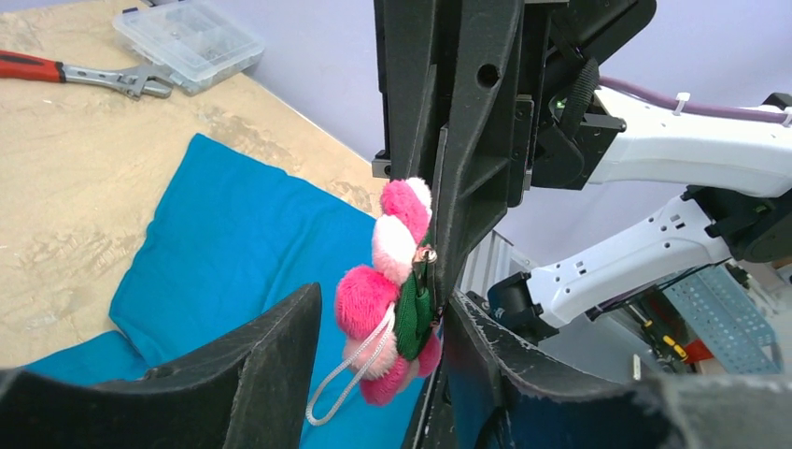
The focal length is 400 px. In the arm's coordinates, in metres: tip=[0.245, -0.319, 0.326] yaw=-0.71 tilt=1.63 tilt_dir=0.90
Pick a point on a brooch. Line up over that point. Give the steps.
Brooch: pixel (388, 290)
Where the gripper would land: (381, 292)
Error right in the picture ≈ -0.013 m
Error up in the picture ≈ -0.025 m
Picture right, in the arm's axes = (cos(yaw), sin(yaw)) = (cos(-0.71), sin(-0.71)) = (0.758, -0.652)
Picture up, in the arm's axes = (-sin(yaw), cos(yaw)) = (0.652, 0.758)
Move = error right * picture right + error up * picture up = -0.013 * (0.758, -0.652) + (-0.025) * (0.652, 0.758) = (-0.026, -0.010) m
New position = tip + move = (0.245, -0.319) + (-0.026, -0.010) = (0.219, -0.329) m
Distance to move = sqrt((-0.026)^2 + (-0.010)^2) = 0.028 m
Already lined up (within 0.02 m)? 0.028 >= 0.02, so no
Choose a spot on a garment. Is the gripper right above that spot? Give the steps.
Garment: pixel (224, 243)
Where the gripper would land: (381, 292)
Error right in the picture ≈ -0.067 m
Error up in the picture ≈ 0.243 m
Picture right, in the arm's axes = (cos(yaw), sin(yaw)) = (cos(-0.71), sin(-0.71)) = (0.758, -0.652)
Picture up, in the arm's axes = (-sin(yaw), cos(yaw)) = (0.652, 0.758)
Move = error right * picture right + error up * picture up = -0.067 * (0.758, -0.652) + 0.243 * (0.652, 0.758) = (0.108, 0.228) m
New position = tip + move = (0.245, -0.319) + (0.108, 0.228) = (0.353, -0.091) m
Distance to move = sqrt(0.108^2 + 0.228^2) = 0.252 m
Lined up (within 0.02 m)? 0.252 >= 0.02, so no
